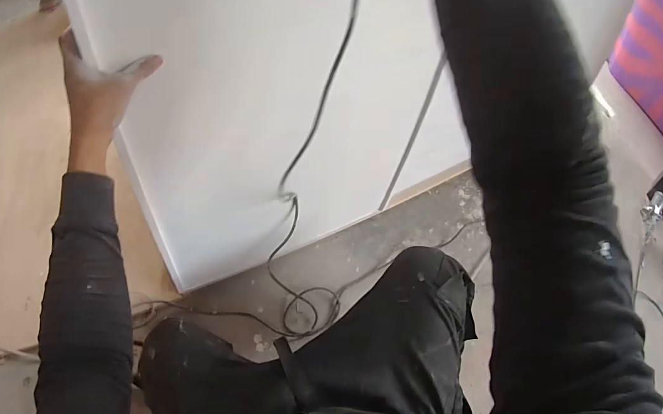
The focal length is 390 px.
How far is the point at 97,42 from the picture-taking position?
31.1 centimetres

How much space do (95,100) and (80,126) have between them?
0.033 meters

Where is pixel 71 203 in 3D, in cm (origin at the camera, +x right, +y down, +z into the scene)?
(-25.5, 0.0, 32.4)

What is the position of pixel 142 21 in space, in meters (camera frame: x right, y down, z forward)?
(-0.176, -0.183, 0.316)

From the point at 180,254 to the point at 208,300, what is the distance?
220 mm

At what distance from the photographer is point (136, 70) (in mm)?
358

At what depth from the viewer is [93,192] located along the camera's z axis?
0.334 meters

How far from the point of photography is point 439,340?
1.912ft

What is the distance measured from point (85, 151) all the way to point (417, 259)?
559 millimetres

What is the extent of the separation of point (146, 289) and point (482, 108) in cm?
85.4

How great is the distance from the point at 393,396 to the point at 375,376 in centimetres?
4.5

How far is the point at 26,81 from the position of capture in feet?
3.485

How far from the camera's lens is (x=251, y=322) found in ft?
2.933

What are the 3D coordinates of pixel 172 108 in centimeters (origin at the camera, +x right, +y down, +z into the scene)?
(-19.0, -12.1, 43.5)

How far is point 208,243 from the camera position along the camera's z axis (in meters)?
0.729

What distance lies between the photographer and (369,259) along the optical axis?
1.039 m

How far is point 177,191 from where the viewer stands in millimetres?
563
